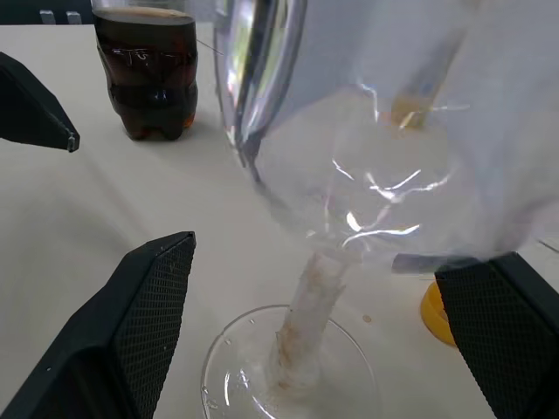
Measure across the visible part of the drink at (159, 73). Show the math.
Real size ≈ 6.8 cm
Opposite edges: (106, 73), (195, 73)
Size in pixels = 195 - 106 = 89 px
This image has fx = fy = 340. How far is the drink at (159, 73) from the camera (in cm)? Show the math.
Depth = focal length × real size / size in pixels = 340 × 6.8 / 89 = 26.0 cm
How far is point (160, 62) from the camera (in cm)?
25.8
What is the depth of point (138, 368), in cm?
6.4
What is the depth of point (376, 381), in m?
0.151
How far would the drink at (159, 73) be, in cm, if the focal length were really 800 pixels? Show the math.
Depth = focal length × real size / size in pixels = 800 × 6.8 / 89 = 61.1 cm
